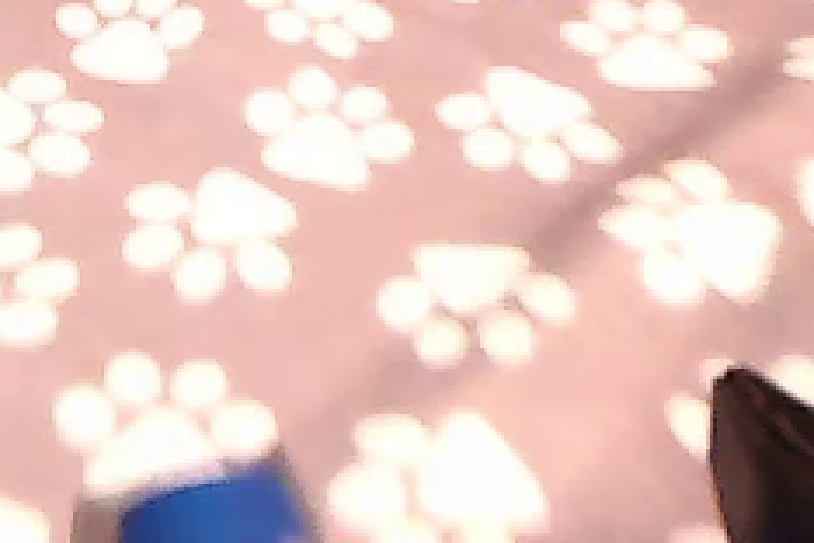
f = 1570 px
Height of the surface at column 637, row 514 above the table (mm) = 0
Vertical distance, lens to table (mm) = 202
